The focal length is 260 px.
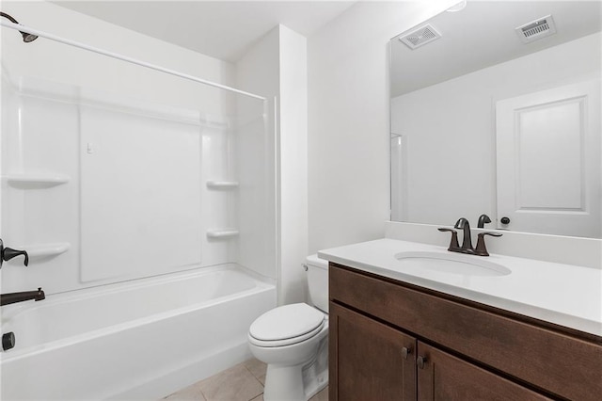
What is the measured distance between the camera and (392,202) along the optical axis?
154 centimetres

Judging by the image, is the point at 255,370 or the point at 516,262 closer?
the point at 516,262

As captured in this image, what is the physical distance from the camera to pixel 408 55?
1.48 m

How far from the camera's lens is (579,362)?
1.73 feet

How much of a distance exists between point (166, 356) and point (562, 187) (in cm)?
206

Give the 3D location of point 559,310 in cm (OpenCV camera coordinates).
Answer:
(55, 24, 55)

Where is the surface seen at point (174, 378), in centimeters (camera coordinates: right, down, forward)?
(-73, 103, 149)

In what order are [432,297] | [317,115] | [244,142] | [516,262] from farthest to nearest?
[244,142]
[317,115]
[516,262]
[432,297]

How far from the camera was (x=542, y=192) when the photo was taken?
3.41ft

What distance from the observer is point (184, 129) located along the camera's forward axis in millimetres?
2270

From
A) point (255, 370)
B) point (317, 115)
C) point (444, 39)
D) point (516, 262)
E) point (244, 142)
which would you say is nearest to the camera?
point (516, 262)

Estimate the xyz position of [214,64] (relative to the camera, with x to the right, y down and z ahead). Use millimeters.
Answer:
(-824, -1302, 2475)

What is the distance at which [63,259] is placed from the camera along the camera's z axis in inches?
69.0

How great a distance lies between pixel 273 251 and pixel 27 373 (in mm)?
1381

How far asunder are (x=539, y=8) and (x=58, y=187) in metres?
2.79

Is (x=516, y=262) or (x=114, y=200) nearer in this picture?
(x=516, y=262)

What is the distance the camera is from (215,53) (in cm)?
238

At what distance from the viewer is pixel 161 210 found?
2.15m

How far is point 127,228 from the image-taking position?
1.99 metres

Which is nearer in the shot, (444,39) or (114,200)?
(444,39)

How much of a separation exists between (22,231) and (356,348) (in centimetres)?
209

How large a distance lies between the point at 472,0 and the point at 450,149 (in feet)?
2.34

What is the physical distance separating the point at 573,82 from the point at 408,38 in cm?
81
